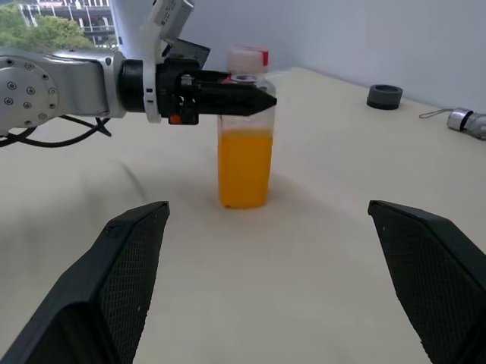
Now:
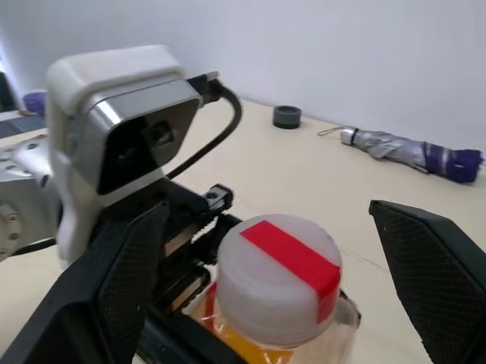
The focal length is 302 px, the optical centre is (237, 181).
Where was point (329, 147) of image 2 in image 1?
[431, 130]
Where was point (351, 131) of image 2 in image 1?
[463, 114]
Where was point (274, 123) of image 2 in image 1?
[369, 103]
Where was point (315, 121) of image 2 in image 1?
[418, 105]
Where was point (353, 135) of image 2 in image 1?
[465, 118]
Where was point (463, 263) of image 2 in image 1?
on the gripper
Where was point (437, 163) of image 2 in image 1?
out of view
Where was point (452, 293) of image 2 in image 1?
on the gripper
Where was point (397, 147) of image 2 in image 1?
out of view
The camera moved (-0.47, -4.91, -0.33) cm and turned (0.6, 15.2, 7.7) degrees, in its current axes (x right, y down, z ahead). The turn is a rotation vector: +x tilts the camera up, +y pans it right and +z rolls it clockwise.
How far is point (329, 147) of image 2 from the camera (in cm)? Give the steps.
Match in image 1: (431, 130)
Lens distortion: small
With the camera's turn undone = (431, 130) rotated by (-0.6, -15.2, -7.7) degrees = (325, 121)
Parallax in y = 121 - 147 = -26 px
Pixels from centre = 121 - 181 = -60 px
Depth = (focal length * move down - pixels from centre * move ahead) / parallax = (302 * (-4.91) - (-60) * (-0.33)) / (-26) = (-1482.82 - 19.8) / (-26) = -1502.62 / (-26) = 57.8 cm
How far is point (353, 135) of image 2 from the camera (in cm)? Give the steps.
Match in image 1: (465, 118)
Lens distortion: small
With the camera's turn undone = (465, 118) rotated by (-0.6, -15.2, -7.7) degrees = (350, 109)
Parallax in y = 109 - 135 = -26 px
Pixels from centre = 109 - 181 = -72 px
Depth = (focal length * move down - pixels from centre * move ahead) / parallax = (302 * (-4.91) - (-72) * (-0.33)) / (-26) = (-1482.82 - 23.76) / (-26) = -1506.58 / (-26) = 57.9 cm
